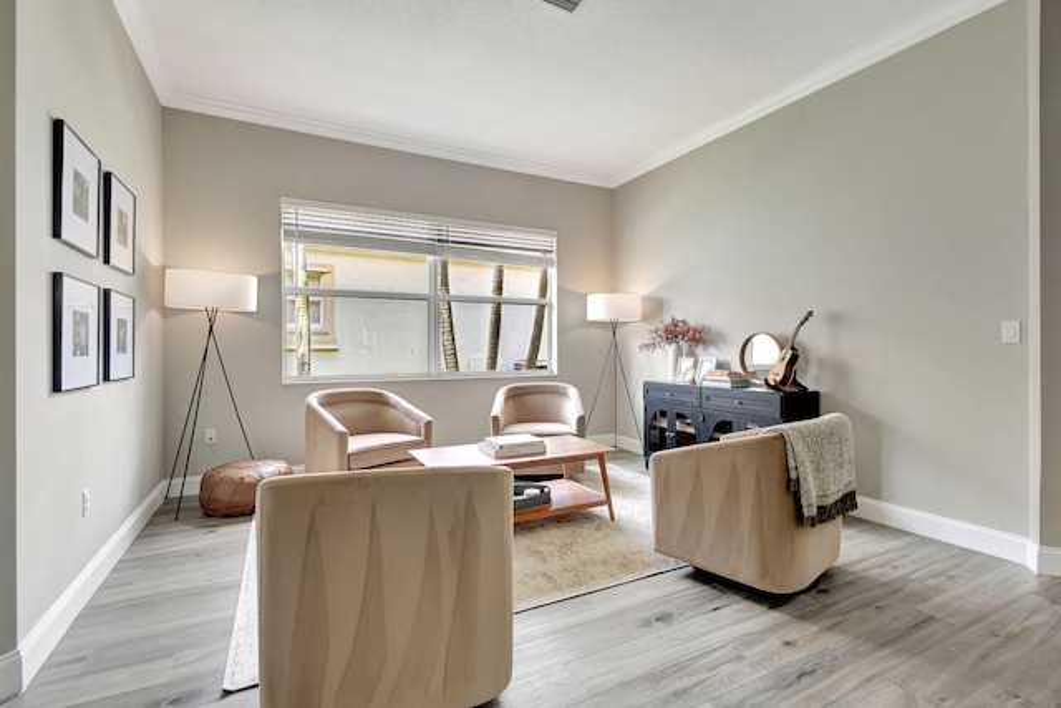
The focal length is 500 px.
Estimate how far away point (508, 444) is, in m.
2.977
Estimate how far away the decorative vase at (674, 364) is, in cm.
442.6
